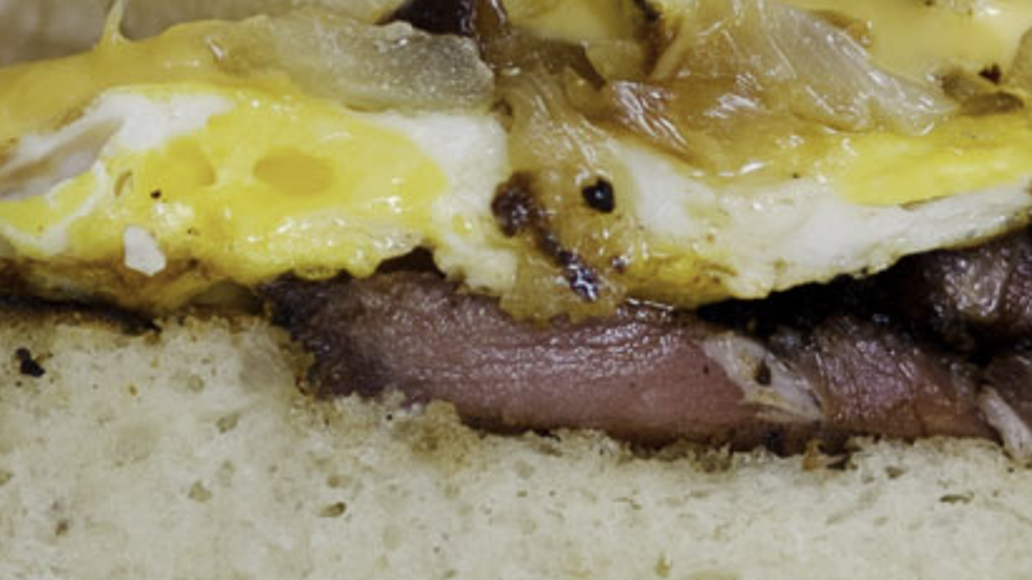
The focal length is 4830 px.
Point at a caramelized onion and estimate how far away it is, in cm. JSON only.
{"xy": [764, 81], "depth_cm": 21.0}
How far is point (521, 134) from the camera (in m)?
0.208
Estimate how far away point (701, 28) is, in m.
0.211
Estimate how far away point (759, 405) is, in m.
0.213
